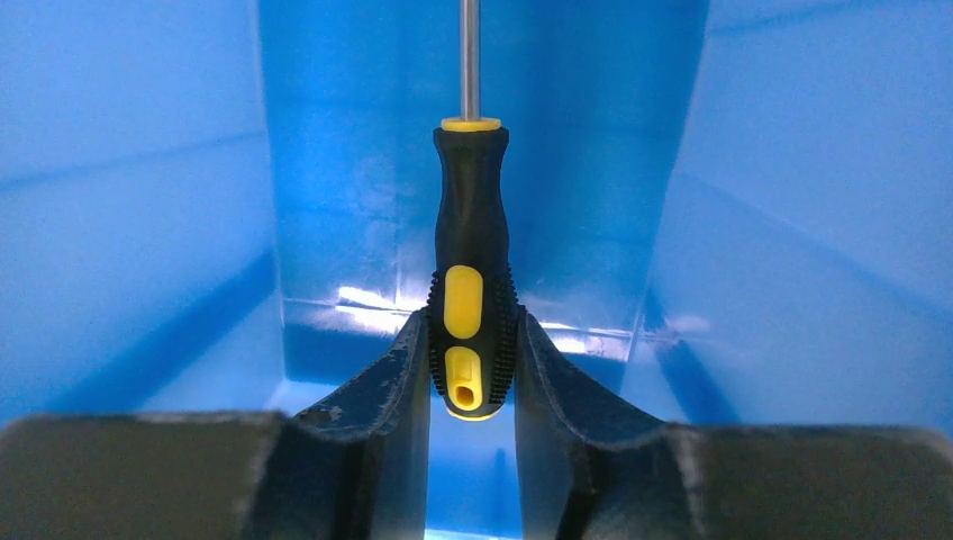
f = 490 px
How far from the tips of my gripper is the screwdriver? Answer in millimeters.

25mm

